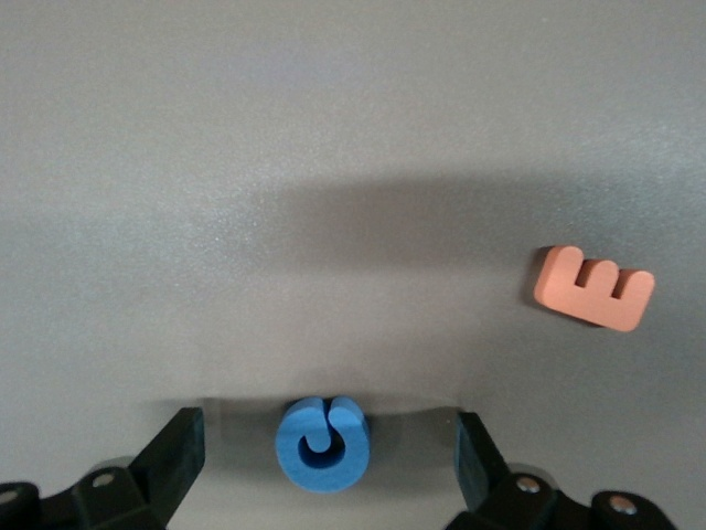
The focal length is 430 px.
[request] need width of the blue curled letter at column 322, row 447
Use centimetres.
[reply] That'd be about 3.2 centimetres.
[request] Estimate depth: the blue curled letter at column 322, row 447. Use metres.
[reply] 0.146 metres, roughly.
